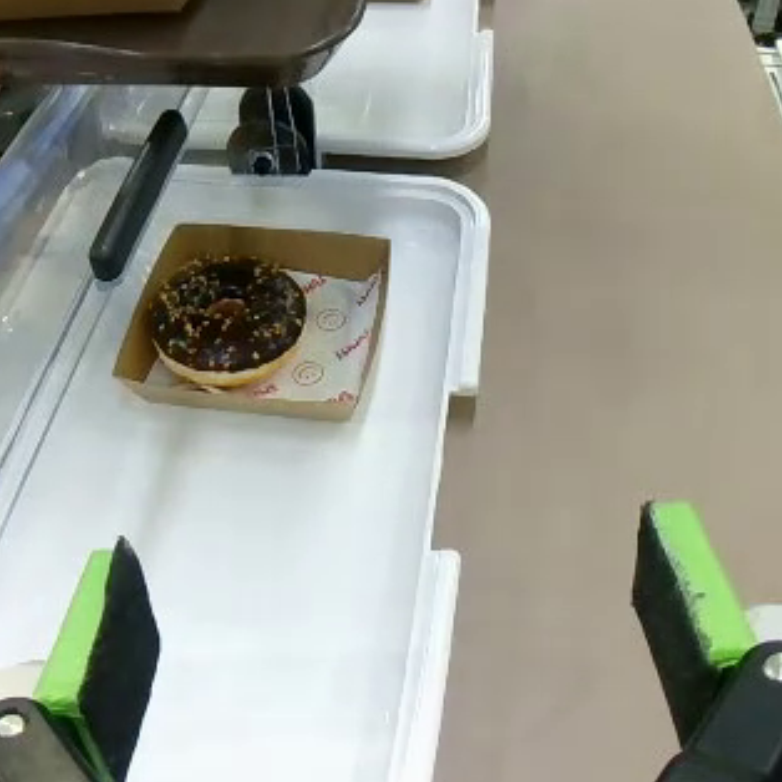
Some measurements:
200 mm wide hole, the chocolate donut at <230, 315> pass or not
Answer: yes
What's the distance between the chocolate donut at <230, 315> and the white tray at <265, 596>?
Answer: It's about 181 mm.
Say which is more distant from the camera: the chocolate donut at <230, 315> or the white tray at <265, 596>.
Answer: It would be the chocolate donut.
